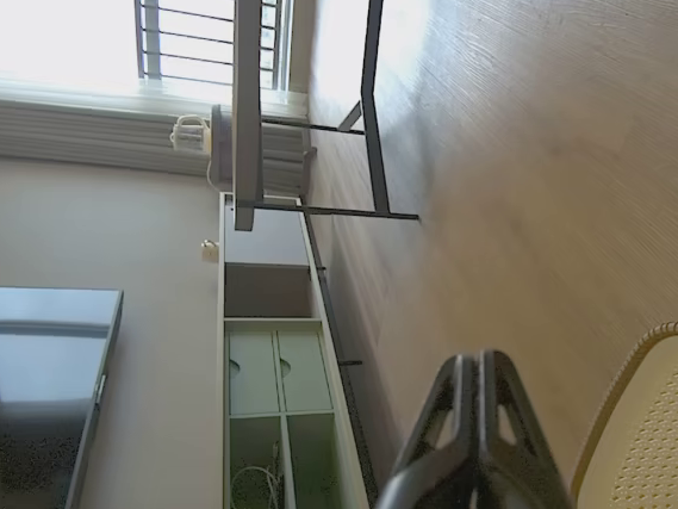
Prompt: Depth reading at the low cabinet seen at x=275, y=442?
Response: ~1.74 metres.

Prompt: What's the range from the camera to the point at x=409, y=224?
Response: ~1.70 metres.

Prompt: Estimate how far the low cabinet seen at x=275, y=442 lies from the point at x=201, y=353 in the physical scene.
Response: ~0.88 metres.

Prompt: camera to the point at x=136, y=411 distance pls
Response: ~2.25 metres.

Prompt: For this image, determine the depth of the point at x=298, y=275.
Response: ~2.39 metres.

